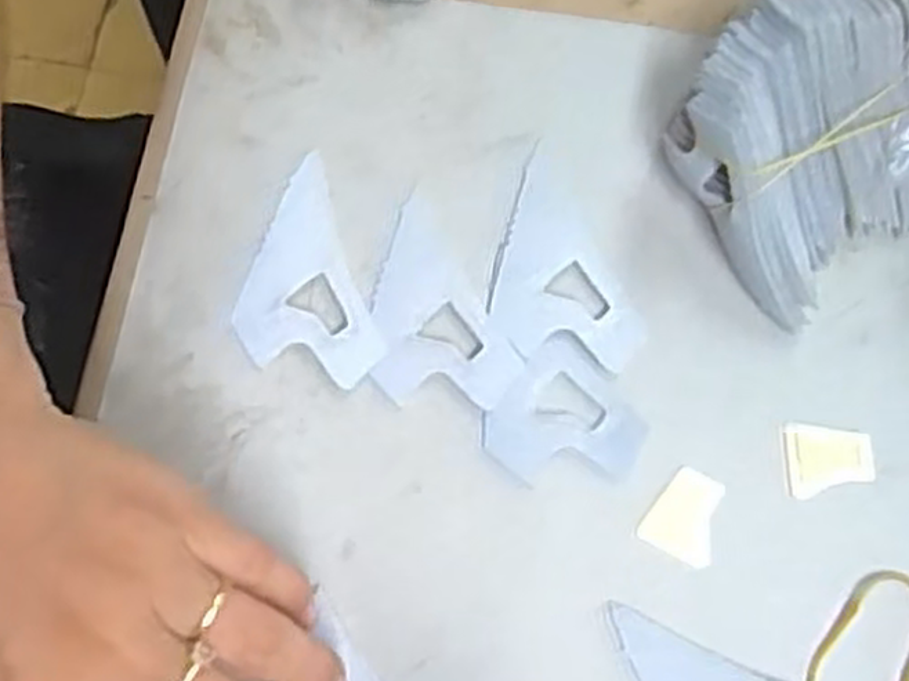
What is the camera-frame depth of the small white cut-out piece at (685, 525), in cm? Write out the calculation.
Edges: (709, 477), (668, 556)
Actual span parallel to the image plane ≈ 2.9 cm
Span in pixels = √((709 - 668)² + (556 - 477)²) = 89 px
Focal length ≈ 1020 px
Distance from the camera = focal length · actual span / span in pixels = 1020 · 2.9 / 89 = 33.2 cm
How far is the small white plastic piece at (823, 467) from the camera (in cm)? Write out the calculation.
Edges: (784, 462), (875, 462)
Actual span parallel to the image plane ≈ 3.0 cm
Span in pixels = 875 - 784 = 91 px
Distance from the camera = focal length · actual span / span in pixels = 1020 · 3.0 / 91 = 33.6 cm
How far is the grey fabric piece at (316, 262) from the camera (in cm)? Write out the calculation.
Edges: (291, 176), (361, 382)
Actual span parallel to the image plane ≈ 7.6 cm
Span in pixels = √((361 - 291)² + (382 - 176)²) = 218 px
Distance from the camera = focal length · actual span / span in pixels = 1020 · 7.6 / 218 = 35.6 cm
